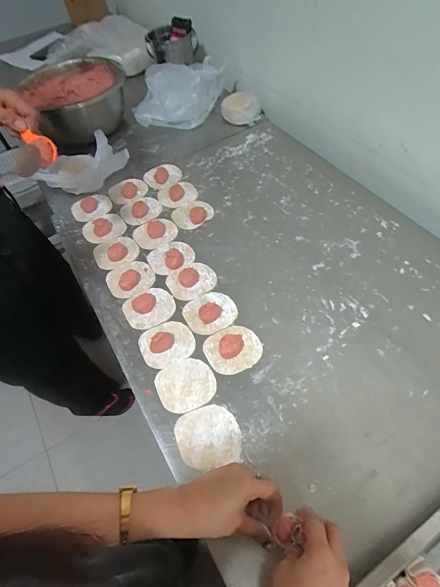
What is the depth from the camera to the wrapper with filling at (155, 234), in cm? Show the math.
Edges: (135, 242), (175, 225)
Physical size parallel to the image plane ≈ 9.1 cm
Apparent size = √((175 − 135)² + (242 − 225)²) = 43 px
Focal length ≈ 350 px
Distance = focal length × physical size / apparent size = 350 × 9.1 / 43 = 74.1 cm
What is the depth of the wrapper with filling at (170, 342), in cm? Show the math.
Edges: (141, 355), (192, 333)
Physical size parallel to the image plane ≈ 9.0 cm
Apparent size = √((192 − 141)² + (355 − 333)²) = 56 px
Distance = focal length × physical size / apparent size = 350 × 9.0 / 56 = 56.2 cm
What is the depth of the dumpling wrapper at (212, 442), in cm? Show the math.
Edges: (177, 448), (241, 430)
Physical size parallel to the image plane ≈ 9.2 cm
Apparent size = √((241 − 177)² + (448 − 430)²) = 66 px
Distance = focal length × physical size / apparent size = 350 × 9.2 / 66 = 48.8 cm
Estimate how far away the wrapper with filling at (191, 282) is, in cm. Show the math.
Edges: (170, 291), (214, 271)
Physical size parallel to the image plane ≈ 9.0 cm
Apparent size = √((214 − 170)² + (291 − 271)²) = 48 px
Distance = focal length × physical size / apparent size = 350 × 9.0 / 48 = 65.6 cm
